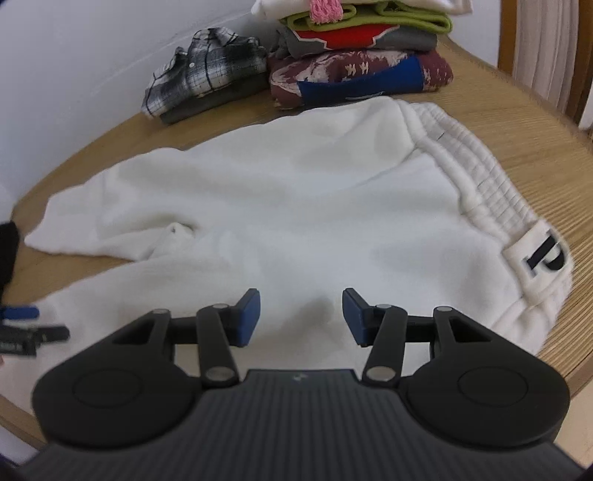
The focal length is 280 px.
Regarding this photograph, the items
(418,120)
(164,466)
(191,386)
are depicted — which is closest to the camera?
(164,466)

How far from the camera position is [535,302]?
0.526 feet

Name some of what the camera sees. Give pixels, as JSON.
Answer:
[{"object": "folded plaid shirt", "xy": [208, 74]}, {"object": "black garment", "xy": [7, 252]}]

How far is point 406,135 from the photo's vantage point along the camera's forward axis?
25.6 cm

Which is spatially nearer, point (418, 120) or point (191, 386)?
point (191, 386)

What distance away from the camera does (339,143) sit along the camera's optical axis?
273mm

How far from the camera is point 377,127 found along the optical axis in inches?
10.45

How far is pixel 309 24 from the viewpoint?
26.2cm

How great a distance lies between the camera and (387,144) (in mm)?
259

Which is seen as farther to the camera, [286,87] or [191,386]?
[286,87]

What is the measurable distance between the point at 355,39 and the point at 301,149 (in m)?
0.194

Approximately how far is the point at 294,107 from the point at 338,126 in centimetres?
14.0

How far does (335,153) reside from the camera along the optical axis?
0.891ft

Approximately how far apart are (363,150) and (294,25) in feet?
0.667

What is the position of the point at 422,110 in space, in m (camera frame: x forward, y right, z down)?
(0.260, 0.136, -0.162)

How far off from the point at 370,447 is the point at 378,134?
11.19 inches

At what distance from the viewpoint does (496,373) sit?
52 millimetres

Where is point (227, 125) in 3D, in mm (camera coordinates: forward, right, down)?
(451, -136, -233)
